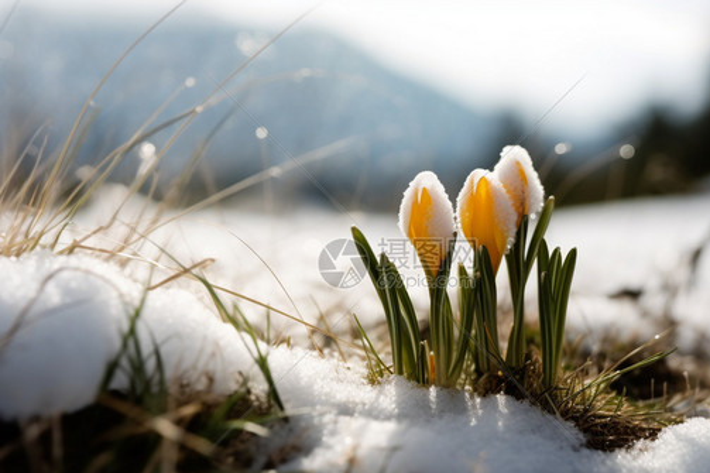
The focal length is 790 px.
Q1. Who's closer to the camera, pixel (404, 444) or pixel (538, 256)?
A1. pixel (404, 444)

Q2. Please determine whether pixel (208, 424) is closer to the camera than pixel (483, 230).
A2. Yes.

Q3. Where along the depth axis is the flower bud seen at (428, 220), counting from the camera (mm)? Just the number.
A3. 257

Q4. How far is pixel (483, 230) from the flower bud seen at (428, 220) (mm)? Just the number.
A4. 19

